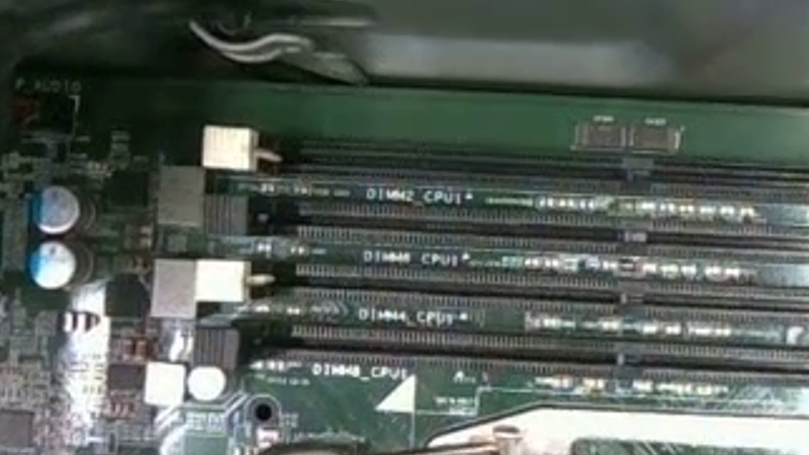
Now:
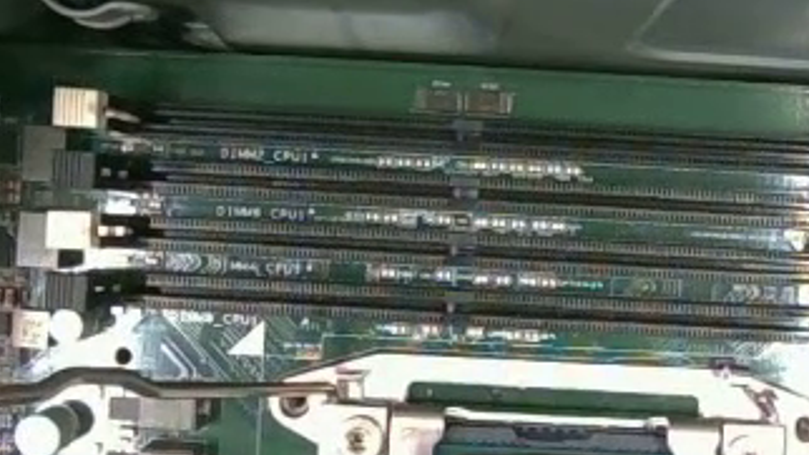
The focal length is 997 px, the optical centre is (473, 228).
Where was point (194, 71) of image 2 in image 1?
[338, 106]
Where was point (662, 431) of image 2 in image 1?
out of view
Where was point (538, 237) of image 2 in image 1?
[711, 283]
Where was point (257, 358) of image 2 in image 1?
[407, 414]
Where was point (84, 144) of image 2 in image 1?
[222, 186]
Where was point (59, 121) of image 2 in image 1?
[209, 163]
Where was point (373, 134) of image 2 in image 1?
[533, 173]
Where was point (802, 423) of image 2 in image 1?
out of view
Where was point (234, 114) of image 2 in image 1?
[383, 152]
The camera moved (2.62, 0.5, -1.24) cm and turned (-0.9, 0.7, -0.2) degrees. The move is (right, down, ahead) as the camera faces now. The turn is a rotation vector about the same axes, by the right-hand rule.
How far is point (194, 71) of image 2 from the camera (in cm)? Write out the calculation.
Same point in image 1: (338, 106)
Lens distortion: small
Corrected for the turn = (338, 106) rotated by (0.9, -0.7, 0.2) degrees = (326, 89)
Shift in x = 326 - 194 = 132 px
Pixels from centre = 326 - 473 = -147 px
Depth = (focal length * move right - pixels from centre * move ahead) / shift = (997 * 2.62 - (-147) * (-1.24)) / 132 = (2612.14 - 182.28) / 132 = 2429.86 / 132 = 18.4 cm
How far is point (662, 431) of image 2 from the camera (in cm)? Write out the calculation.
Same point in image 1: out of view, so can't triangulate
Depth ≈ 17.7 cm
